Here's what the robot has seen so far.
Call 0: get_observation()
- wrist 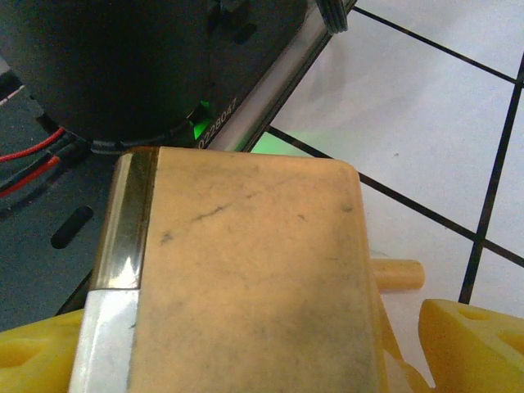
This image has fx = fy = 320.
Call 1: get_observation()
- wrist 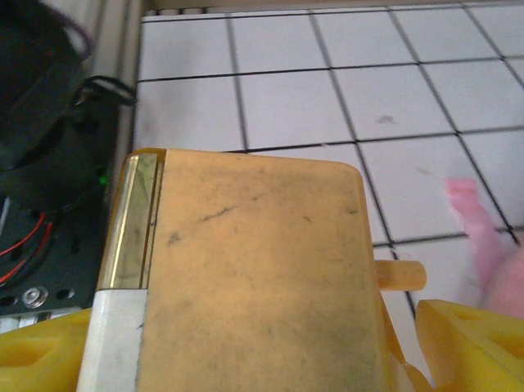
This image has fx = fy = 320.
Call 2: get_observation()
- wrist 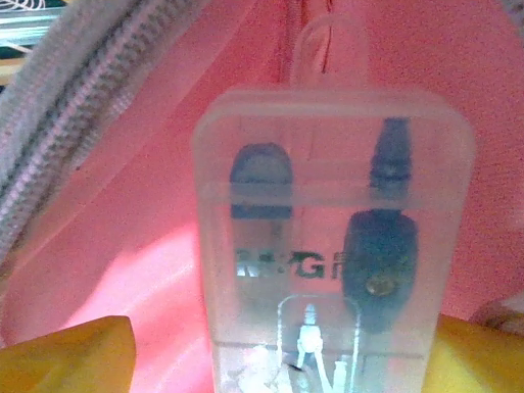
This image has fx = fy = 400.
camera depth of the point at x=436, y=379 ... 7.8 cm
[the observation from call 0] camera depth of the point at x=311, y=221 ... 7.4 cm
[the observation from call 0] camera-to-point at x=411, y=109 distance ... 15.4 cm
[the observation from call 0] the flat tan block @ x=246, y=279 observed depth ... 6.7 cm
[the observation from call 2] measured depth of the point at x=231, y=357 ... 8.5 cm
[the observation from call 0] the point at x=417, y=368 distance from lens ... 10.7 cm
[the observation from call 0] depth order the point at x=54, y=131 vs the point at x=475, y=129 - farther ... the point at x=475, y=129
